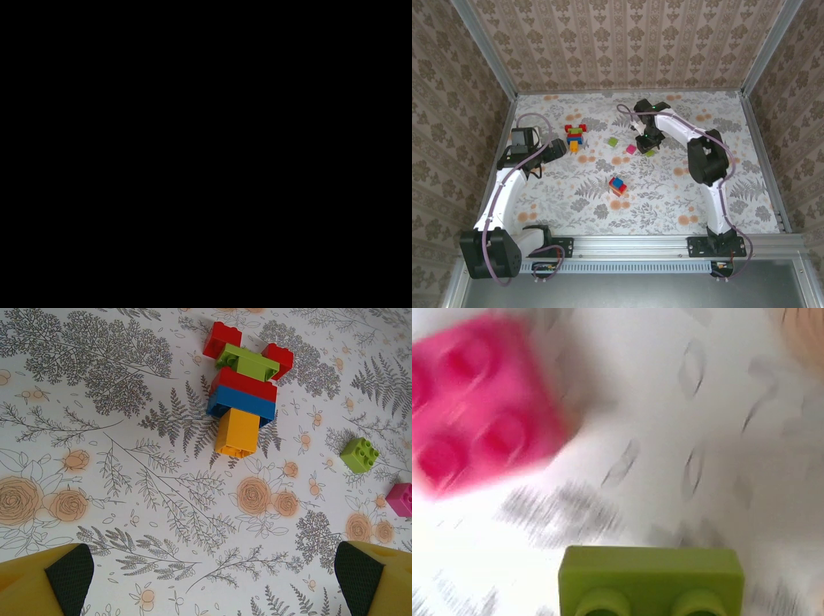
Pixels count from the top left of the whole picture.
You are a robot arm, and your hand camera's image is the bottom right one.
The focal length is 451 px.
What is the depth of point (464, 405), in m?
0.092
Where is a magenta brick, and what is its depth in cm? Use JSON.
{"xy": [465, 402], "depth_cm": 9.2}
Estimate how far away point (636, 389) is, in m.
0.108
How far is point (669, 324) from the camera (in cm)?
10.2
